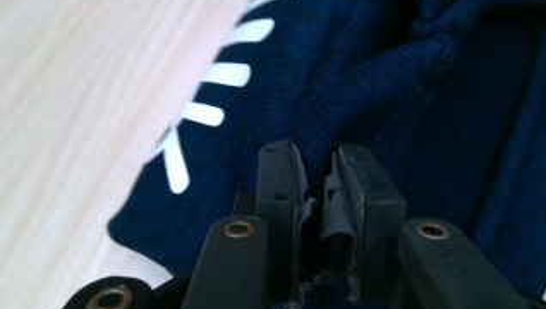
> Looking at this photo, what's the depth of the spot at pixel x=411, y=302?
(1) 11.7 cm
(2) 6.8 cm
2
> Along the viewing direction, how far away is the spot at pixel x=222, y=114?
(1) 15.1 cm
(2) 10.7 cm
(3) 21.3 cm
1
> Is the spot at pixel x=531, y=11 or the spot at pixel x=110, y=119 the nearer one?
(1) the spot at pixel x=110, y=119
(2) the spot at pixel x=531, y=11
2
